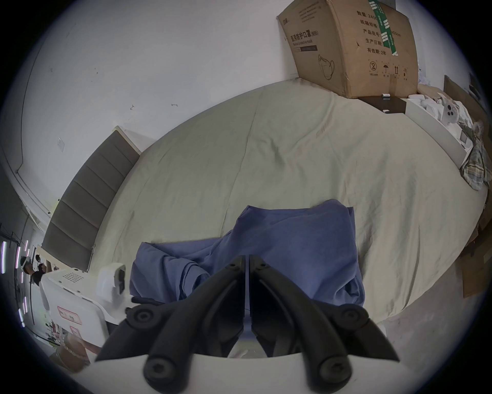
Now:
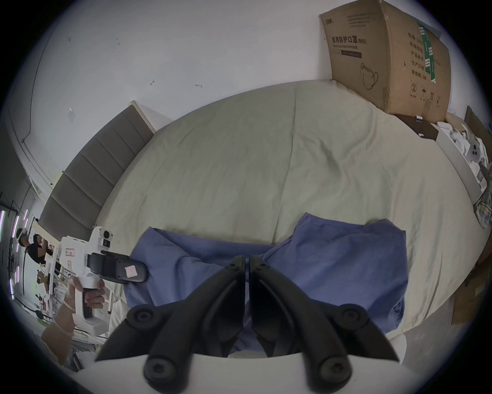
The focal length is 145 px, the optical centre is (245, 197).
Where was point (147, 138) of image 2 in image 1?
[134, 160]
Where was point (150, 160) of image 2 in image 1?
[136, 180]
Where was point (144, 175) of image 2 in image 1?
[132, 194]
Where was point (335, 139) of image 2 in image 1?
[286, 135]
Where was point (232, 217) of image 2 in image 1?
[193, 219]
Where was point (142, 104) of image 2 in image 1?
[126, 128]
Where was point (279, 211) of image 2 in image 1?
[228, 208]
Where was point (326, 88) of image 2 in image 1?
[290, 87]
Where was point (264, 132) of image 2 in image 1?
[224, 141]
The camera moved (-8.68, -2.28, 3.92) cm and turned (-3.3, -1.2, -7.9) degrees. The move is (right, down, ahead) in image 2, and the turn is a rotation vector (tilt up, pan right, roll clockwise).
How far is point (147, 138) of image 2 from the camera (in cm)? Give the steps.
Match in image 1: (134, 160)
Lens distortion: too large to triangulate
Depth: about 99.0 cm
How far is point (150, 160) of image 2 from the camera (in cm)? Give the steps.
Match in image 1: (136, 180)
Lens distortion: too large to triangulate
Depth: about 62.4 cm
